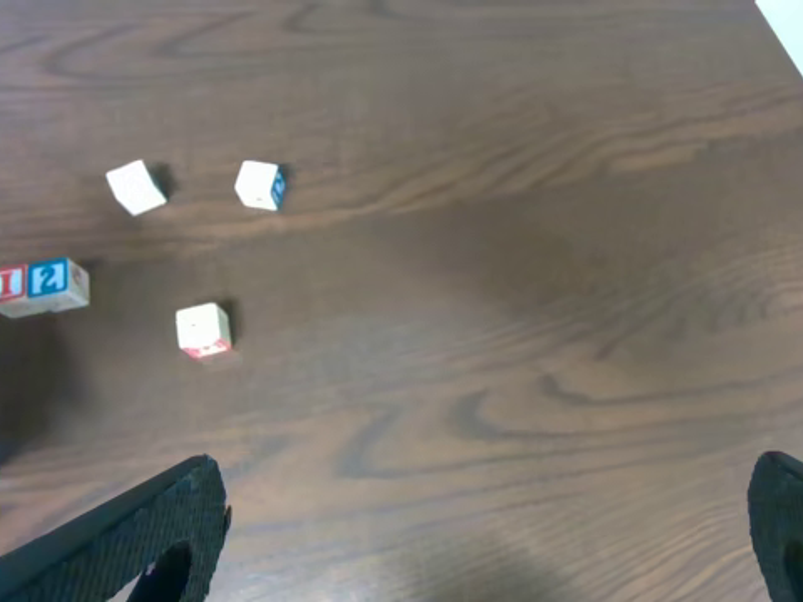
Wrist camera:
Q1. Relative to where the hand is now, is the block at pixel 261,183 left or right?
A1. Left.

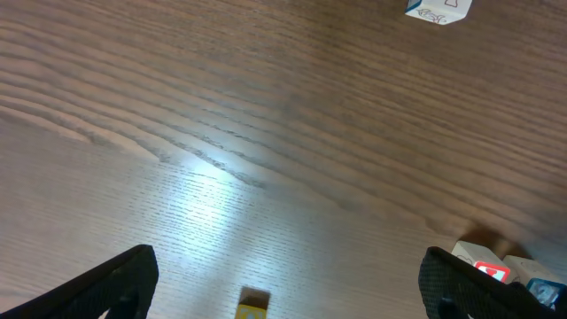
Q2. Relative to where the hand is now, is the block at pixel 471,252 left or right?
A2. Right.

